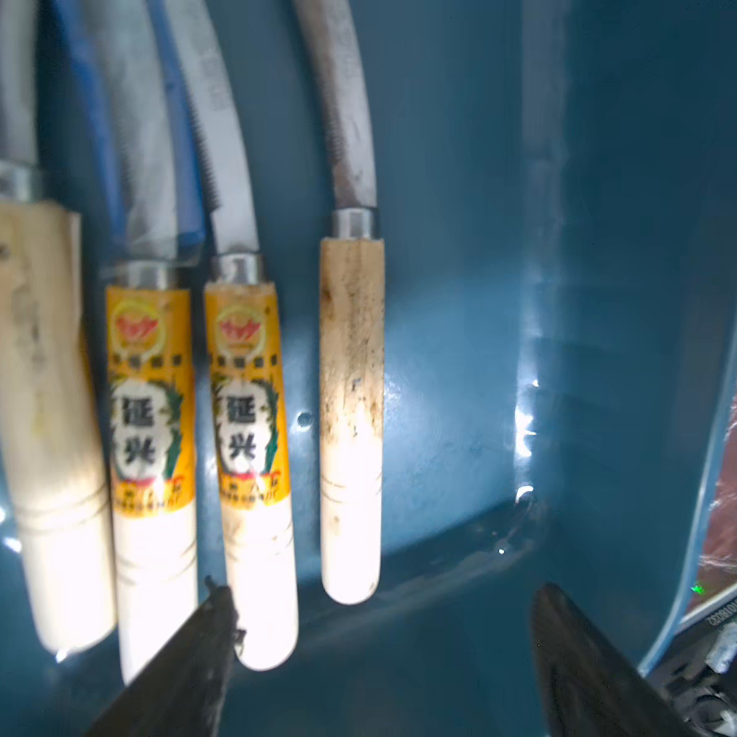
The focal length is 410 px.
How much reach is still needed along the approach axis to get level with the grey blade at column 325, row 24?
8.2 centimetres.
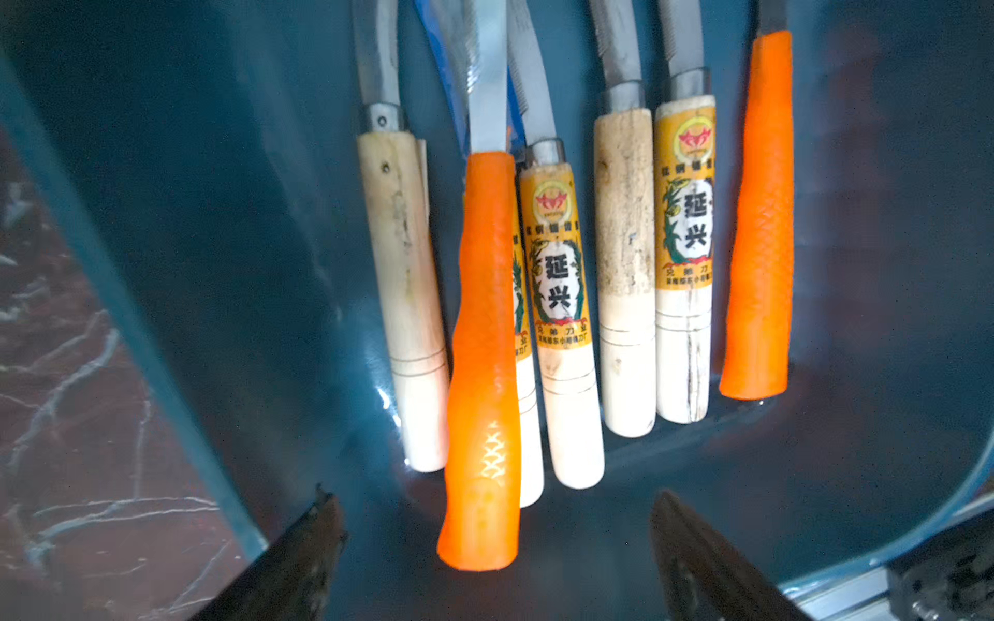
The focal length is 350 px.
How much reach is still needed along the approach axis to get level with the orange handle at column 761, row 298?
8.0 centimetres.
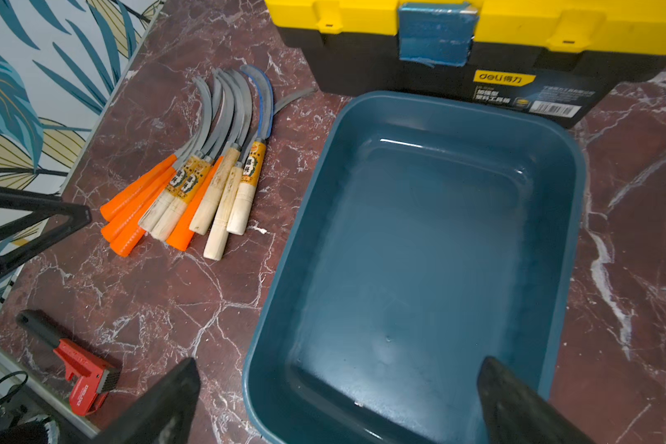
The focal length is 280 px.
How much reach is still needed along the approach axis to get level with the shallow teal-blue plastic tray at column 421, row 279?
19.5 centimetres.
